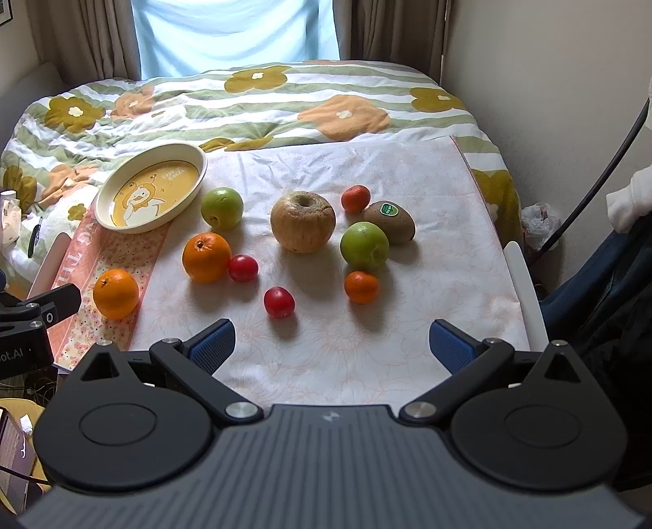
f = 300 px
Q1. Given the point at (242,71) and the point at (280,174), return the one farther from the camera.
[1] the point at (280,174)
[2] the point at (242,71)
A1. [2]

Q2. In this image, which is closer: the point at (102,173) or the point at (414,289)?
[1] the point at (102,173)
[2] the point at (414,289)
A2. [2]

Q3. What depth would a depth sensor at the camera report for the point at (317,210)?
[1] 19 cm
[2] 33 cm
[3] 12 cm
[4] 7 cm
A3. [2]

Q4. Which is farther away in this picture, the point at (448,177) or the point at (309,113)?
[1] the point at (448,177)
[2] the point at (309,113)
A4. [2]

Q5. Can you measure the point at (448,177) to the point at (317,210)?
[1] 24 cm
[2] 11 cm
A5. [1]

